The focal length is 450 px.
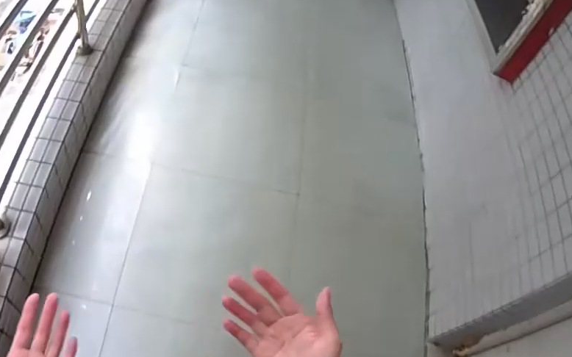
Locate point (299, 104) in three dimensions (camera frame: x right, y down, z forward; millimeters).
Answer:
(70, -350, 2118)

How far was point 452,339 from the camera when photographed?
1.554 metres

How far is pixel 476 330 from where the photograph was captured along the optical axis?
144.6 centimetres

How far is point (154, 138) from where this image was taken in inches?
71.53

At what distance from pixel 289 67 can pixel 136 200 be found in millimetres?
1025

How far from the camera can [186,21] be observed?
2.211 m

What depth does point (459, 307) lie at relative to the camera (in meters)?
1.512

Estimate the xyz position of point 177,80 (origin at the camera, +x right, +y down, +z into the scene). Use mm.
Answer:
(-473, -452, 1983)

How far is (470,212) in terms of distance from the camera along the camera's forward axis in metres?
1.592

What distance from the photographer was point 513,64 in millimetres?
1428

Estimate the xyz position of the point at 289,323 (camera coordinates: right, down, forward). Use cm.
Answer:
(0.6, 14.6, 44.7)

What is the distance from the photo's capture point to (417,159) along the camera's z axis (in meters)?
2.090

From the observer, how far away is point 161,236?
1607 mm

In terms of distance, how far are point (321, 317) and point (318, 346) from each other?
2.9 centimetres
